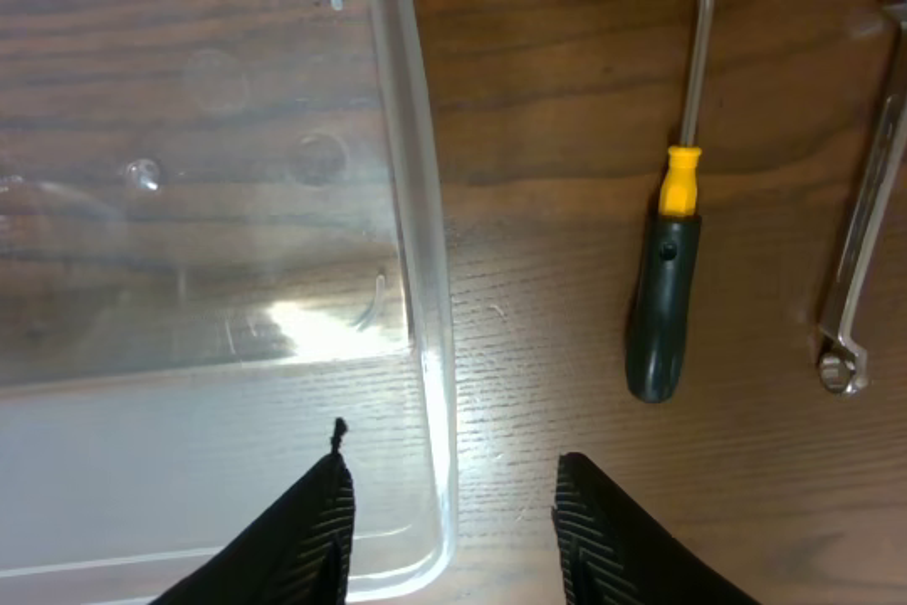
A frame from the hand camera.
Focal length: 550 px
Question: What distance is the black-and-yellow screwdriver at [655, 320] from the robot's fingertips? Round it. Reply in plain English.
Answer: approx 5 inches

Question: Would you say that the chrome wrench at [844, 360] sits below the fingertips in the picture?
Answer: No.

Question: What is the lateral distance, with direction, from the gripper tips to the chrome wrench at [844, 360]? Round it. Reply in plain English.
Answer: Estimate: 6 inches right.

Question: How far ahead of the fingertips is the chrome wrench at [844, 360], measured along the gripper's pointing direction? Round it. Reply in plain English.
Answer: That'd be 5 inches.

